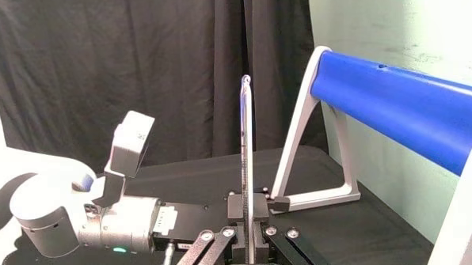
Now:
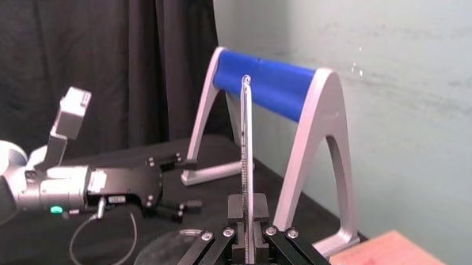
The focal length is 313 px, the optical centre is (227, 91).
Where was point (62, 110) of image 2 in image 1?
[115, 145]
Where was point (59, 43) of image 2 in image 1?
[148, 39]
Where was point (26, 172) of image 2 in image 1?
[85, 205]
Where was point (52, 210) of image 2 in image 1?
[115, 249]
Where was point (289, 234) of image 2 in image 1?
on the gripper
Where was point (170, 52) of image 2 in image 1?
[258, 48]
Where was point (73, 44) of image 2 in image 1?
[161, 41]
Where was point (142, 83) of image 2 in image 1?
[229, 81]
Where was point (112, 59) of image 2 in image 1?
[198, 56]
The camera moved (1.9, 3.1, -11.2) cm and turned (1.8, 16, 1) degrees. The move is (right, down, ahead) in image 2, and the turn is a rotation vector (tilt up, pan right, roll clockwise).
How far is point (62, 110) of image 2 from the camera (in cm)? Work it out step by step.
In image 1: (115, 145)
Lens distortion: small
With the camera's turn undone = (115, 145) rotated by (-1.8, -16, -1) degrees = (2, 168)
Disparity in x = 2 - 62 = -60 px
Pixels from centre = 2 - 227 = -225 px
Depth = (focal length × move right - pixels from centre × move ahead) / disparity = (313 × 1.9 - (-225) × (-11.2)) / (-60) = (594.7 - 2520) / (-60) = -1925.3 / (-60) = 32.1 cm
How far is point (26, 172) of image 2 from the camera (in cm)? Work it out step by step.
In image 1: (85, 205)
Lens distortion: small
With the camera's turn undone = (85, 205) rotated by (-1.8, -16, -1) degrees = (-40, 244)
Disparity in y = 244 - 172 = 72 px
Pixels from centre = 244 - 91 = 153 px
Depth = (focal length × move down - pixels from centre × move ahead) / disparity = (313 × 3.1 - 153 × (-11.2)) / 72 = (970.3 - (-1713.6)) / 72 = 2683.9 / 72 = 37.3 cm
